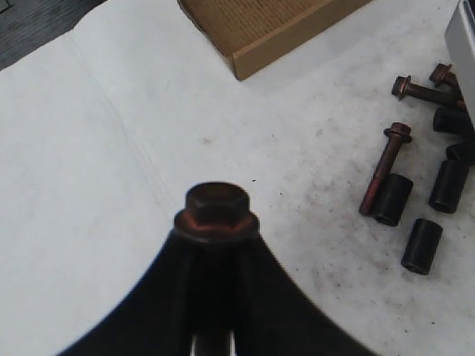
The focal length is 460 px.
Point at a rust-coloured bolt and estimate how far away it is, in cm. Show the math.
Position in the image: (397, 134)
Edge pixels: (364, 196), (404, 124)
Apparent size = √((404 − 364)² + (196 − 124)²) = 82 px
Physical size ≈ 6.1 cm
Distance from the camera = focal length × physical size / apparent size = 460 × 6.1 / 82 = 34.2 cm
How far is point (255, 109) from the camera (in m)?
0.389
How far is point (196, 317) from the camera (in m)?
0.104
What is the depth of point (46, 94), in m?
0.444
